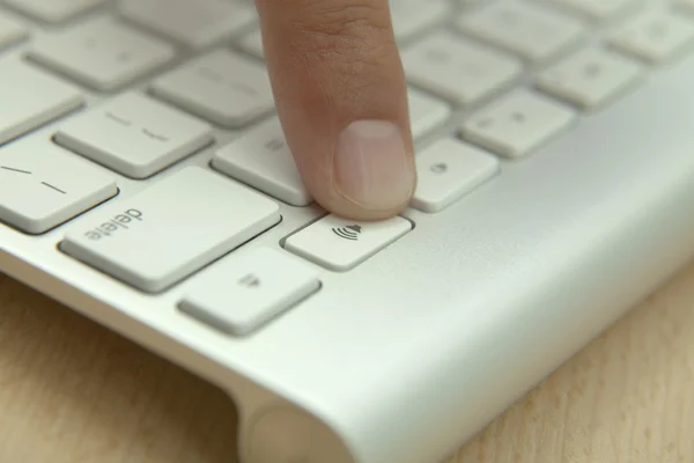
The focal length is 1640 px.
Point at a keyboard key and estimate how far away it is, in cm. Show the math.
Pixel: (170, 229)
Opposite edges: (66, 252), (272, 201)
Span in pixels = √((272 − 66)² + (252 − 201)²) = 212 px
Real span ≈ 2.6 cm
Depth = focal length × real span ÷ span in pixels = 1640 × 2.6 ÷ 212 = 20.1 cm
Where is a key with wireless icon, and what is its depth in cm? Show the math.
Pixel: (345, 241)
Opposite edges: (287, 249), (411, 229)
Span in pixels = √((411 − 287)² + (249 − 229)²) = 126 px
Real span ≈ 1.6 cm
Depth = focal length × real span ÷ span in pixels = 1640 × 1.6 ÷ 126 = 20.8 cm
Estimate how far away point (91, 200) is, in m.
0.210
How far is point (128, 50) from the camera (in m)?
0.247
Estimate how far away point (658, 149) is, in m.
0.231
